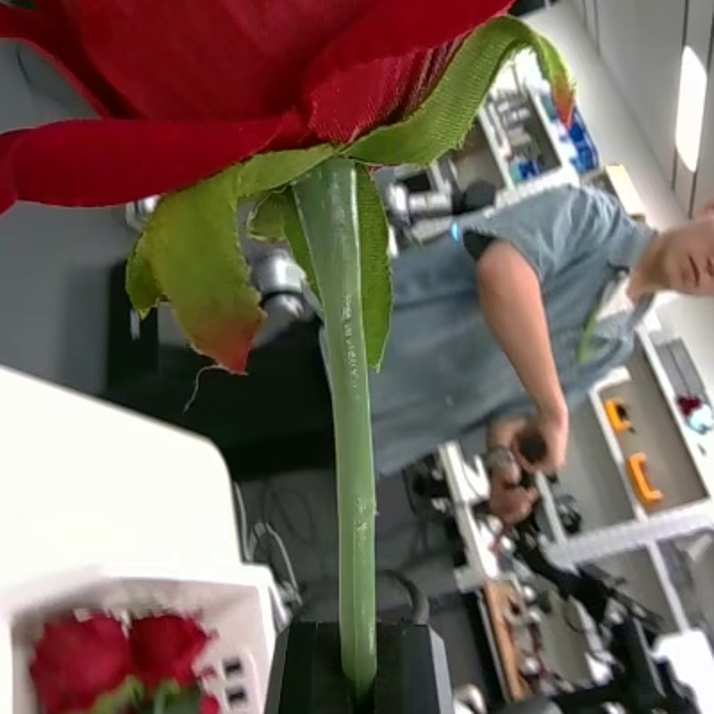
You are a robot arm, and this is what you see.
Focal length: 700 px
true width of the red rose @ (170,645)	65 mm.
the red rose @ (170,645) z distance from camera	570 mm.
